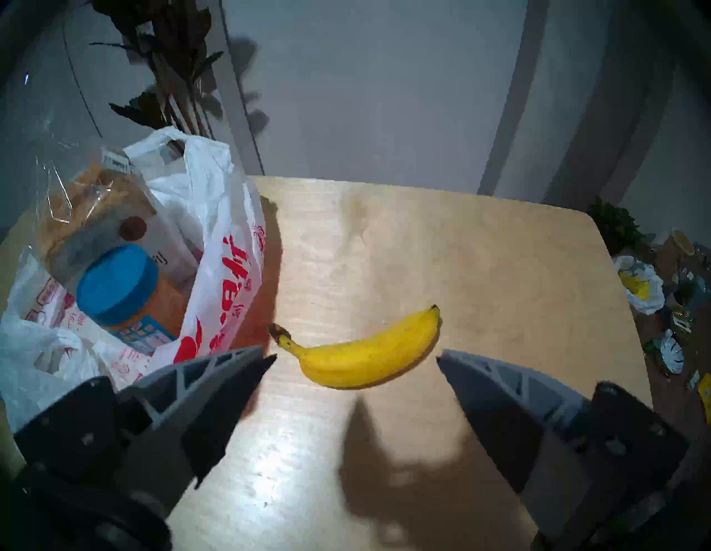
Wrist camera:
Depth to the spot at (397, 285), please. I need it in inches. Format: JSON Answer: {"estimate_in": 11.4}
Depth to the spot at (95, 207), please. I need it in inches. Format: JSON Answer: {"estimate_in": 7.6}
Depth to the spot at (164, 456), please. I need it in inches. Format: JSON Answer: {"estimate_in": 2.3}
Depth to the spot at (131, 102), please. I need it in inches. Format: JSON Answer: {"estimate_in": 42.9}
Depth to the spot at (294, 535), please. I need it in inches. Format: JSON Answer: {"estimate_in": 6.4}
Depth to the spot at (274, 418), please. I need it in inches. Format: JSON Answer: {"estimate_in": 8.5}
